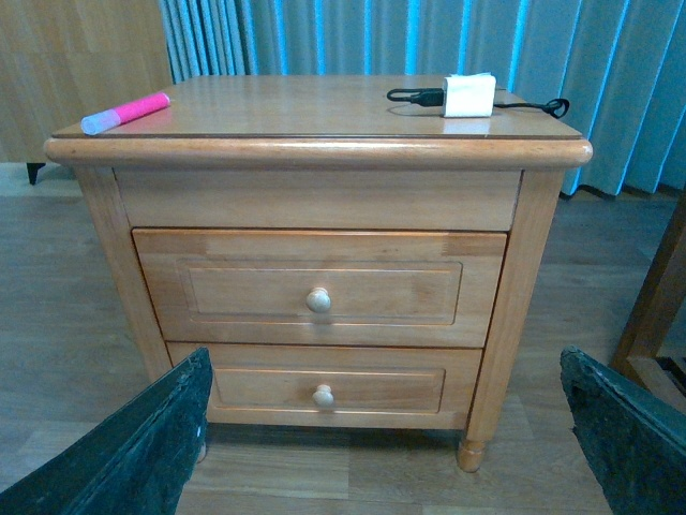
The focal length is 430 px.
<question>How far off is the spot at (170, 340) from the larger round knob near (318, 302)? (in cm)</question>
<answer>about 19.7 cm</answer>
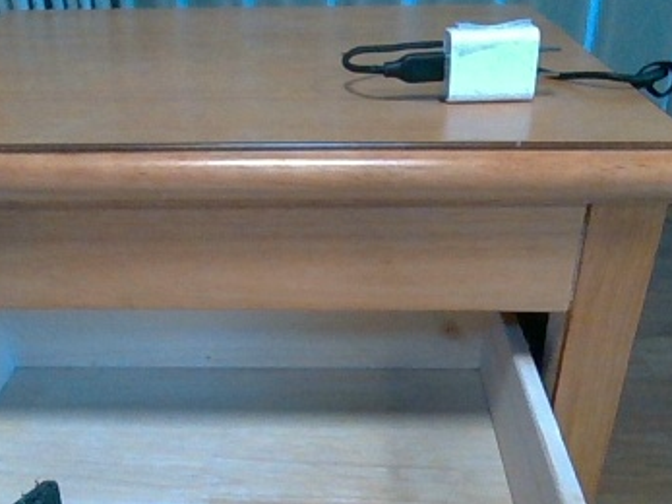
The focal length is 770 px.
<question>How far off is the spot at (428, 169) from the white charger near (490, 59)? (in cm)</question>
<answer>about 9.7 cm</answer>
